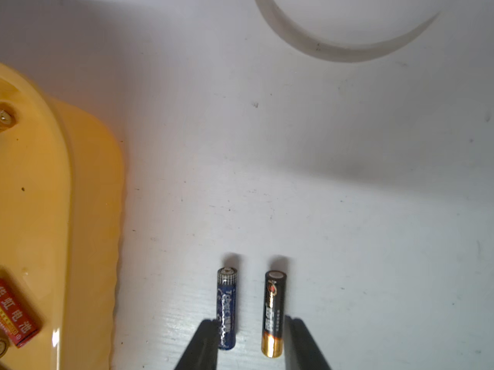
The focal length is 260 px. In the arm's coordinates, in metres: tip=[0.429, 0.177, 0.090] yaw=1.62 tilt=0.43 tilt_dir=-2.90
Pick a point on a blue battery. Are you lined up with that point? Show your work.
Blue battery: at (227, 307)
Where the gripper would land: (258, 261)
Offset right in the picture ≈ -0.019 m
Offset up in the picture ≈ -0.025 m
Picture right, in the arm's axes = (cos(yaw), sin(yaw)) = (cos(1.62), sin(1.62)) = (-0.049, 0.999)
Picture up, in the arm's axes = (-sin(yaw), cos(yaw)) = (-0.999, -0.049)
Move = offset right * picture right + offset up * picture up = -0.019 * (-0.049, 0.999) + (-0.025) * (-0.999, -0.049) = (0.026, -0.018) m
New position = tip + move = (0.429, 0.177) + (0.026, -0.018) = (0.455, 0.159) m
Length of the move = sqrt(0.026^2 + (-0.018)^2) = 0.032 m
Lined up (within 0.02 m)? 0.032 >= 0.02, so no
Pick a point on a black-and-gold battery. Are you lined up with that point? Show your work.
Black-and-gold battery: at (273, 312)
Where the gripper would land: (258, 261)
Offset right in the picture ≈ 0.011 m
Offset up in the picture ≈ -0.027 m
Picture right, in the arm's axes = (cos(yaw), sin(yaw)) = (cos(1.62), sin(1.62)) = (-0.049, 0.999)
Picture up, in the arm's axes = (-sin(yaw), cos(yaw)) = (-0.999, -0.049)
Move = offset right * picture right + offset up * picture up = 0.011 * (-0.049, 0.999) + (-0.027) * (-0.999, -0.049) = (0.026, 0.012) m
New position = tip + move = (0.429, 0.177) + (0.026, 0.012) = (0.455, 0.189) m
Length of the move = sqrt(0.026^2 + 0.012^2) = 0.029 m
Lined up (within 0.02 m)? 0.029 >= 0.02, so no
